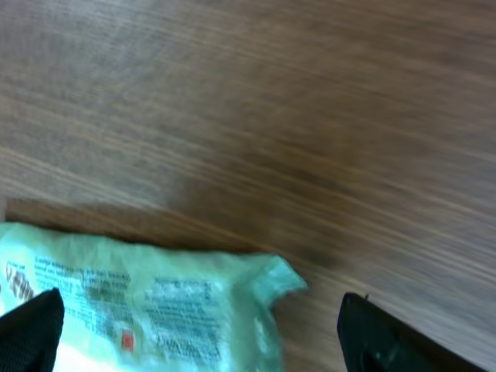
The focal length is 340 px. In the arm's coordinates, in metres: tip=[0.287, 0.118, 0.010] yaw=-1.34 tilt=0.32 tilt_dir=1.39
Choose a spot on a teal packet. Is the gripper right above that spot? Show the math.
Teal packet: pixel (167, 308)
Going straight down, the gripper lands at: (211, 284)
Offset right in the picture ≈ -0.015 m
Offset up in the picture ≈ -0.010 m
Picture right, in the arm's axes = (cos(yaw), sin(yaw)) = (cos(-1.34), sin(-1.34)) = (0.229, -0.973)
Picture up, in the arm's axes = (-sin(yaw), cos(yaw)) = (0.973, 0.229)
Move = offset right * picture right + offset up * picture up = -0.015 * (0.229, -0.973) + (-0.010) * (0.973, 0.229) = (-0.013, 0.012) m
New position = tip + move = (0.287, 0.118) + (-0.013, 0.012) = (0.274, 0.130) m
Length of the move = sqrt((-0.013)^2 + 0.012^2) = 0.018 m
Lined up (within 0.02 m)? 0.018 < 0.02, so yes
